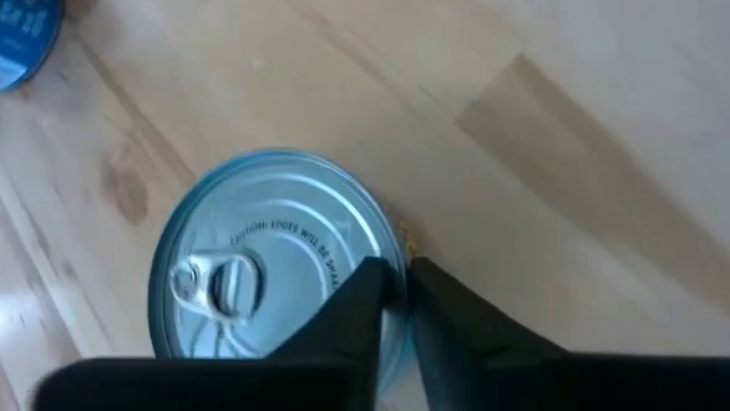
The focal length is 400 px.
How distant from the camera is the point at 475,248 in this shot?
122 mm

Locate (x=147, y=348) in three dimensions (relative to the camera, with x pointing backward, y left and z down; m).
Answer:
(-0.156, 0.085, 0.056)

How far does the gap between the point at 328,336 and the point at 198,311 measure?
6.8 centimetres

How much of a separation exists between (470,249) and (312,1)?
0.107 m

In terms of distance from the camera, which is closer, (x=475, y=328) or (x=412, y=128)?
(x=475, y=328)

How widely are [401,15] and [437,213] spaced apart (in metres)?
0.069

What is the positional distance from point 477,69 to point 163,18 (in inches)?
5.38

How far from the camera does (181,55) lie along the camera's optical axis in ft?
0.550

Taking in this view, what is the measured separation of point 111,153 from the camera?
6.85 inches

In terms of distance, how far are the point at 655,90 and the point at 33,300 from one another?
252 mm

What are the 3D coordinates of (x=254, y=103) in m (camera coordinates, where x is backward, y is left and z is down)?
(-0.153, 0.042, -0.039)

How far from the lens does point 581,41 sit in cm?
11.9

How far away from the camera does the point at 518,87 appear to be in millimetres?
123

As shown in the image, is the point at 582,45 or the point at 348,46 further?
the point at 348,46

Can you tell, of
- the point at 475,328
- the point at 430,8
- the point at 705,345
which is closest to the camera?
the point at 475,328

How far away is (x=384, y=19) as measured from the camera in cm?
14.0

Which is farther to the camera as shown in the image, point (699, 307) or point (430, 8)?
point (430, 8)

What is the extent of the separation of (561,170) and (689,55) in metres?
0.045

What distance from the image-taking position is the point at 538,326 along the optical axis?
114mm

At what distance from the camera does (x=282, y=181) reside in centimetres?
11.6

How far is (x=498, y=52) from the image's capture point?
0.414ft

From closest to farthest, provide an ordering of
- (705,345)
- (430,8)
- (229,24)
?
(705,345)
(430,8)
(229,24)

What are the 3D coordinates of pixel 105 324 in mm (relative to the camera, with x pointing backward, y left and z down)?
(-164, 108, 49)
